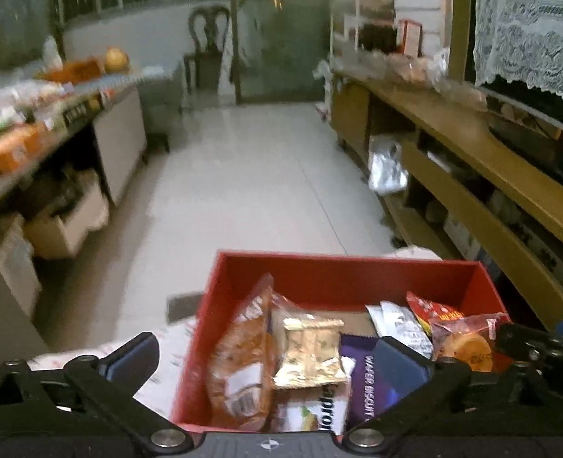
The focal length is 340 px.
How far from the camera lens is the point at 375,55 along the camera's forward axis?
0.96 meters

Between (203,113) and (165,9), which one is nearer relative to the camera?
(203,113)

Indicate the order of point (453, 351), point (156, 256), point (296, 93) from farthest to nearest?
point (296, 93)
point (156, 256)
point (453, 351)

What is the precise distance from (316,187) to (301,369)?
41.72 inches

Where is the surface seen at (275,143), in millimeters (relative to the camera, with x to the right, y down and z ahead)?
(-30, -433, 1662)

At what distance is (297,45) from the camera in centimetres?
232.4

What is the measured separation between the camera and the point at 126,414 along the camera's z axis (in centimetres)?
6.1

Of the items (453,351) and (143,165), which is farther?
(143,165)

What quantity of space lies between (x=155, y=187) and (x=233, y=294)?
1.06 meters

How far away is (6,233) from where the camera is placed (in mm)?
466

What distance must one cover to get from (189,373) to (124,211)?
1046 mm

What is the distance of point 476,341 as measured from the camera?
230 millimetres

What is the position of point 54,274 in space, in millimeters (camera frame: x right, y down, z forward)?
(-513, 90, 629)

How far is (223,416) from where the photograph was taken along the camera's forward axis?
211mm

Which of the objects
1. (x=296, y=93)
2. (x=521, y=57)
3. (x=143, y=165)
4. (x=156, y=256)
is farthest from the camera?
(x=296, y=93)

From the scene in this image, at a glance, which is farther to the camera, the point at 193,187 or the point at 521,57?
the point at 193,187

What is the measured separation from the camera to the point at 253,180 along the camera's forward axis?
130.1 centimetres

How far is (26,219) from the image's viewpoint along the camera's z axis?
2.038ft

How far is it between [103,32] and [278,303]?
3808 millimetres

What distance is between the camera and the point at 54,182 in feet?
2.40

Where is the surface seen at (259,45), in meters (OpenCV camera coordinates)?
(-0.156, -1.421, 2.314)

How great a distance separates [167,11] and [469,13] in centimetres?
323.4

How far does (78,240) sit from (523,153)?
987 millimetres
